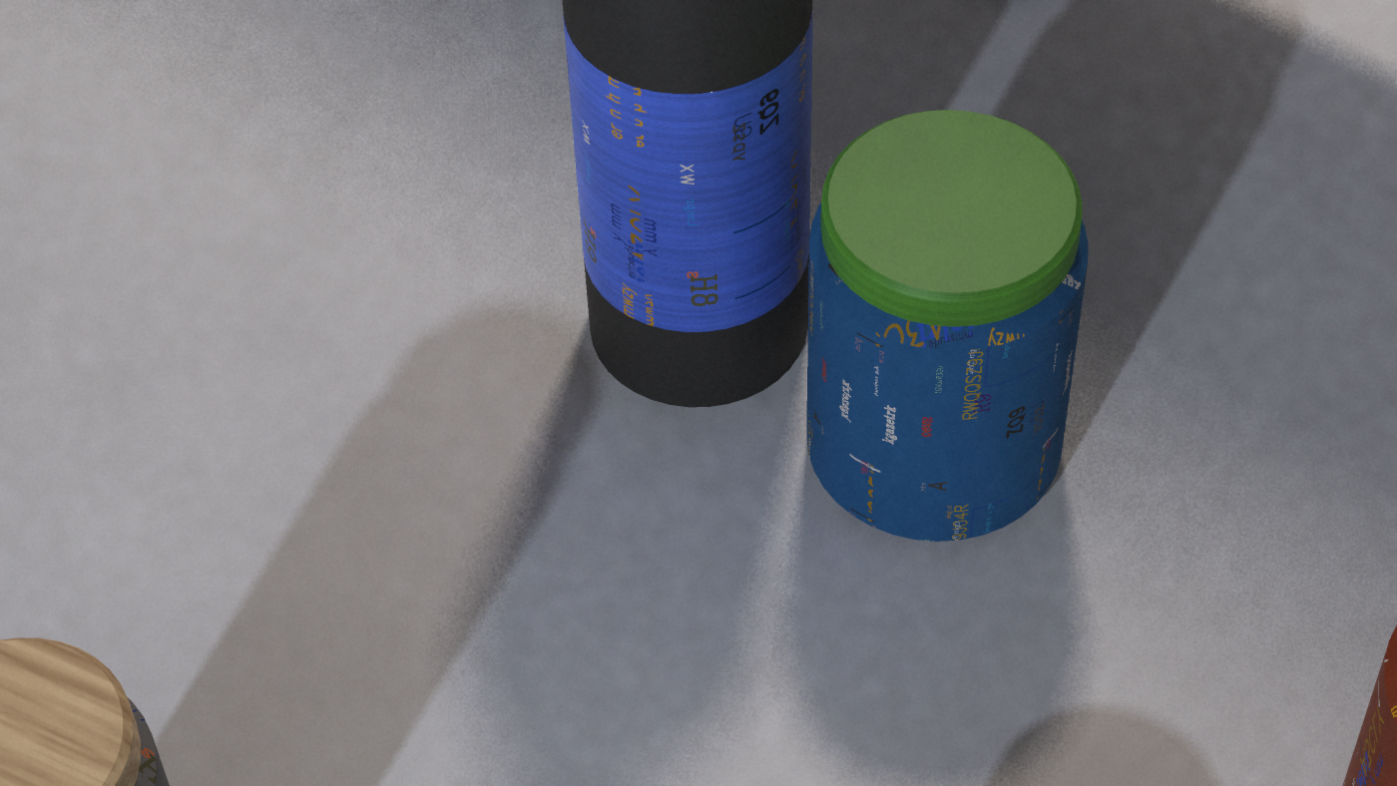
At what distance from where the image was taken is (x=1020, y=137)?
825 mm

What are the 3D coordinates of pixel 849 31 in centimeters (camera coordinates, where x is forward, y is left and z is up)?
(103.1, -5.7, 13.7)

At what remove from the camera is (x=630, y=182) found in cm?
83.9

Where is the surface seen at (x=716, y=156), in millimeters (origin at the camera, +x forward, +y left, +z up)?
(824, -6, 72)

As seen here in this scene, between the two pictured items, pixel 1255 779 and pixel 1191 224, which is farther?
pixel 1191 224

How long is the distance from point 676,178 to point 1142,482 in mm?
192

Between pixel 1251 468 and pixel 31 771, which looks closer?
pixel 31 771

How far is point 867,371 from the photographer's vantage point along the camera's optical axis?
0.821m

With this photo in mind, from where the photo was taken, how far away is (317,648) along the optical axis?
862mm

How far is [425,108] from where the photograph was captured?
1.010m

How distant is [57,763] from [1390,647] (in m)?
0.343

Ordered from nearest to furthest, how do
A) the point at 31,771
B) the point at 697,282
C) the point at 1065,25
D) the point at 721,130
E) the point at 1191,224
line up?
the point at 31,771 → the point at 721,130 → the point at 697,282 → the point at 1191,224 → the point at 1065,25

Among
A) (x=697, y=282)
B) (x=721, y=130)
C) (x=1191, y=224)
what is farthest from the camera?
(x=1191, y=224)

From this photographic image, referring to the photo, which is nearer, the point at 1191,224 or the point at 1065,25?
the point at 1191,224

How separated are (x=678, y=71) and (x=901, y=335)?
102 mm

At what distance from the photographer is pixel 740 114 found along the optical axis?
2.668 ft

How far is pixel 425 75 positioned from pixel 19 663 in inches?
15.39

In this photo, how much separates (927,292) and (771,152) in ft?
0.257

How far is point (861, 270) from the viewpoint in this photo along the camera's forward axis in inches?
31.31

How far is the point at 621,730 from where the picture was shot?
841 millimetres

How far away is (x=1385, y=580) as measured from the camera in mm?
869

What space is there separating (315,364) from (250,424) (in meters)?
0.032

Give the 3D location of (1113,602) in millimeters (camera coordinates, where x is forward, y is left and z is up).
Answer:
(866, -132, -67)
